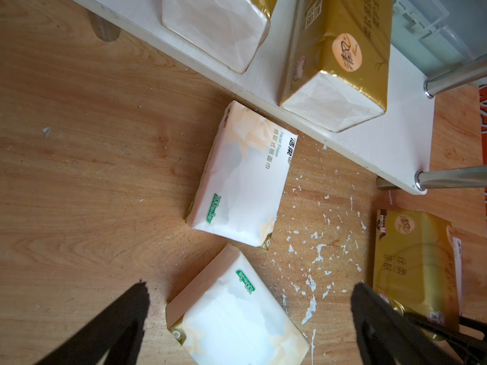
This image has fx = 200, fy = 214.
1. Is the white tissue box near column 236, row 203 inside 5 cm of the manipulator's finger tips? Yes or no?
No.
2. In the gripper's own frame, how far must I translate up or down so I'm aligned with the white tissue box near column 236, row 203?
2.8 cm down.
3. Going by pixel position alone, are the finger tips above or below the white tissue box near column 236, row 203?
Below.
